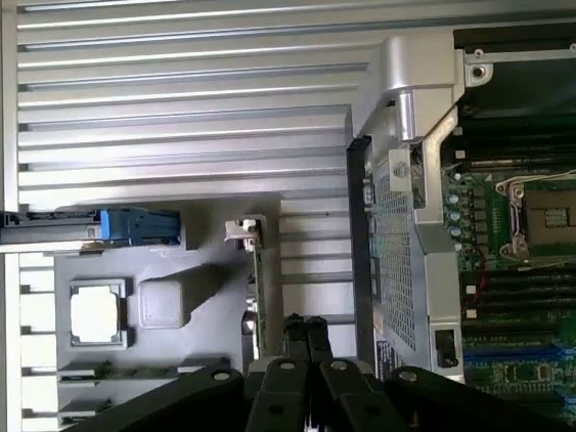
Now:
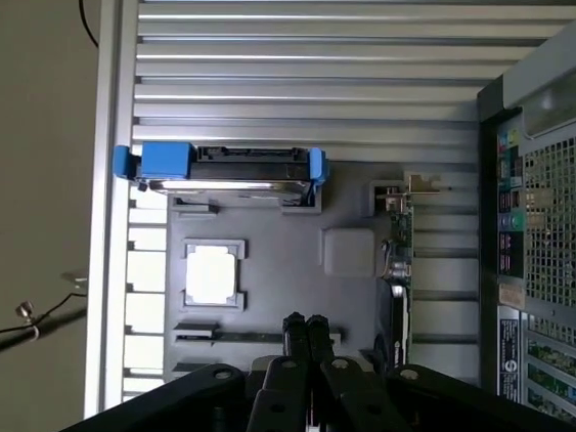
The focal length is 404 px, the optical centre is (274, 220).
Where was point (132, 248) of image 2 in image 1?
[26, 291]
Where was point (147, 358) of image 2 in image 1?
[43, 399]
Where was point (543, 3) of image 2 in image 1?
[406, 26]
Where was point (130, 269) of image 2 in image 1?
[24, 312]
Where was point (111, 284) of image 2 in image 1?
[7, 326]
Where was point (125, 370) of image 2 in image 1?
[24, 410]
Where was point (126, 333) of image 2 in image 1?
[23, 374]
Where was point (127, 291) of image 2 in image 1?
[22, 333]
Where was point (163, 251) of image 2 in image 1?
[52, 292]
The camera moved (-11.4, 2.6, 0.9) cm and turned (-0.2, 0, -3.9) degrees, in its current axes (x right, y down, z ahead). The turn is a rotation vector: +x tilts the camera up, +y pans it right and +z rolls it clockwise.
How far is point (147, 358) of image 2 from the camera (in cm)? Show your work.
Match in image 1: (43, 399)
Lens distortion: small
Corrected for the turn = (43, 399) rotated by (0.2, 0, 3.9) degrees = (32, 381)
Shift in x = 32 − 147 = -115 px
Pixels from centre = 32 − 274 = -242 px
Depth = (focal length × move right − pixels from centre × move ahead) ÷ shift = (404 × (-11.4) − (-242) × 0.9) ÷ (-115) = (-4605.6 − (-217.8)) ÷ (-115) = -4387.8 ÷ (-115) = 38.2 cm
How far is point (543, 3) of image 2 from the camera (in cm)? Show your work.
Match in image 1: (406, 26)
Lens distortion: small
Corrected for the turn = (406, 26) rotated by (0.2, 0, 3.9) degrees = (419, 34)
Shift in x = 419 − 543 = -124 px
Pixels from centre = 419 − 274 = 145 px
Depth = (focal length × move right − pixels from centre × move ahead) ÷ shift = (404 × (-11.4) − 145 × 0.9) ÷ (-124) = (-4605.6 − 130.5) ÷ (-124) = -4736.1 ÷ (-124) = 38.2 cm
